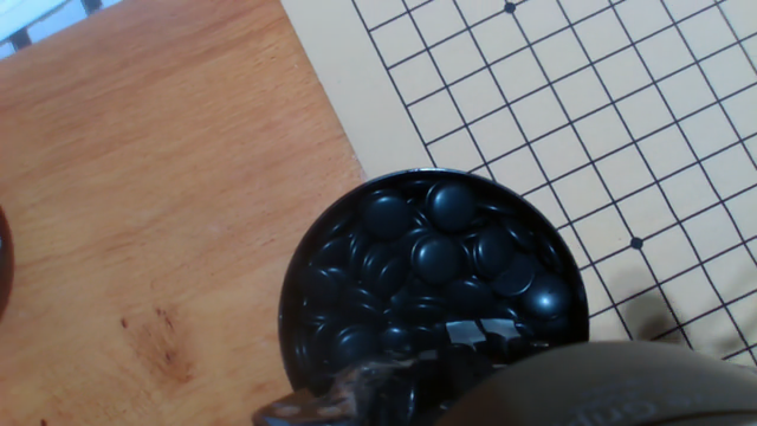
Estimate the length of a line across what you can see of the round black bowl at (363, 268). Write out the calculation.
Actual span: about 12.2 cm
Edges: (280, 298), (563, 242)
Apparent span = sqrt((563 - 280)^2 + (298 - 242)^2) = 288 px
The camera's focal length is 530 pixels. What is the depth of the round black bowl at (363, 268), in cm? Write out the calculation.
Depth = focal length * actual span / apparent span = 530 * 12.2 / 288 = 22.5 cm
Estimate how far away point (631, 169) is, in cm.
27.0
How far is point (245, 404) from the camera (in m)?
0.272
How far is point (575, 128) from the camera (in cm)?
27.3
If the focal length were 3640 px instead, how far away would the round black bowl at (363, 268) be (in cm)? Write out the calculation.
Depth = focal length * actual span / apparent span = 3640 * 12.2 / 288 = 154.2 cm
